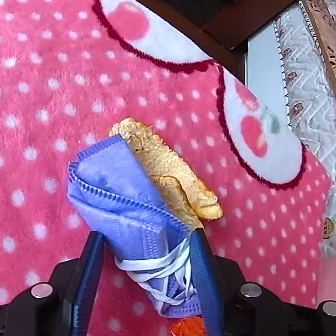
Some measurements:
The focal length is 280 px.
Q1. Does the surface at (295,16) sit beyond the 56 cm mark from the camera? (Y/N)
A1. Y

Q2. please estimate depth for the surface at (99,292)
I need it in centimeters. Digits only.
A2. 12.1

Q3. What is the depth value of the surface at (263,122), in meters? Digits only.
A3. 0.231

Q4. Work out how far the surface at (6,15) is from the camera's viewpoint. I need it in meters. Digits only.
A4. 0.131

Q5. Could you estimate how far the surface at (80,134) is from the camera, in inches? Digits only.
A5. 5.5

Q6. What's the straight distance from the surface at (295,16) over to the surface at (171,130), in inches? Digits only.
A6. 42.8

